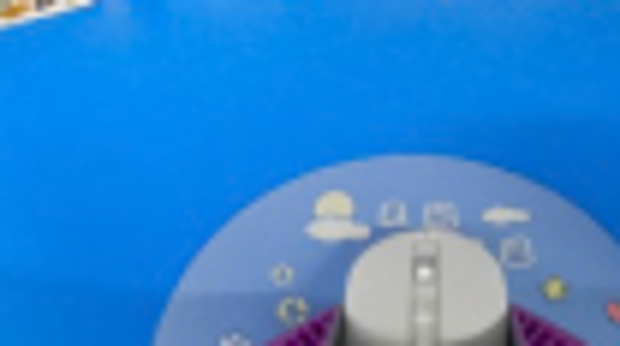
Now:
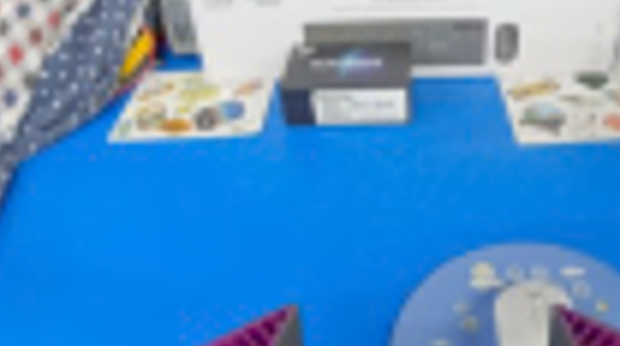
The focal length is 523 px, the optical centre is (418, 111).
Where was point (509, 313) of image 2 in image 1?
[372, 291]
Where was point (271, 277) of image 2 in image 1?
[45, 205]
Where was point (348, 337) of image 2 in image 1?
[114, 310]
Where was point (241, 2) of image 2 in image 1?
out of view
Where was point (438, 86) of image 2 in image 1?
out of view
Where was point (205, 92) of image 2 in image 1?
out of view
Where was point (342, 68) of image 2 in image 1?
out of view
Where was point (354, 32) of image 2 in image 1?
out of view
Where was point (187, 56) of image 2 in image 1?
out of view
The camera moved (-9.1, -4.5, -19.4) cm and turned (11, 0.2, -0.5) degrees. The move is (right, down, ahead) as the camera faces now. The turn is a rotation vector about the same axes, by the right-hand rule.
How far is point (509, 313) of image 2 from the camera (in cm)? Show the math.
Same point in image 1: (372, 291)
Lens distortion: too large to triangulate
Estimated depth ≈ 37.3 cm
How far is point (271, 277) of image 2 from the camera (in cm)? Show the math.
Same point in image 1: (45, 205)
Lens distortion: too large to triangulate
Estimated depth ≈ 41.9 cm
